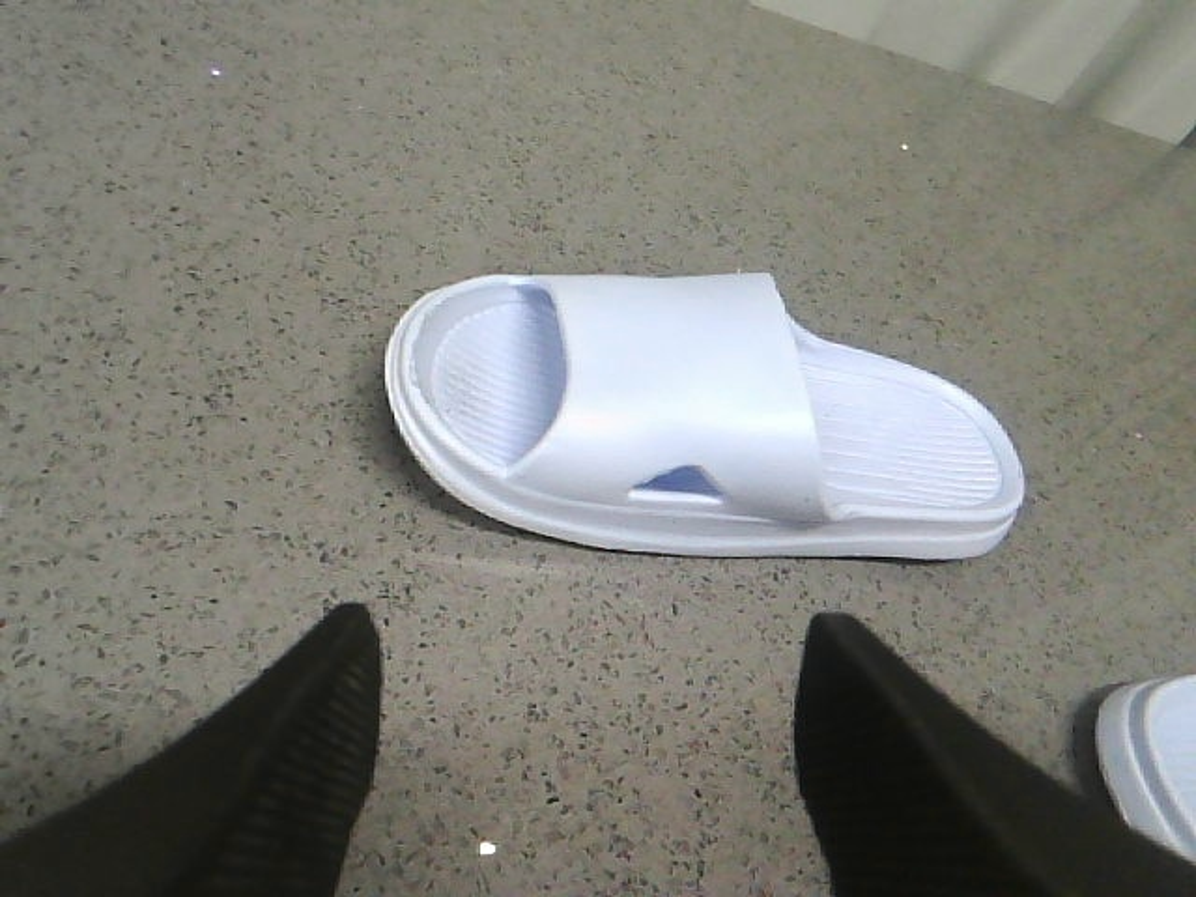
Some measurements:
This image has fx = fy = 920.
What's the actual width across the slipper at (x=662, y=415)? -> 9.4 cm
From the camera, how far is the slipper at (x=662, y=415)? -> 27.2 cm
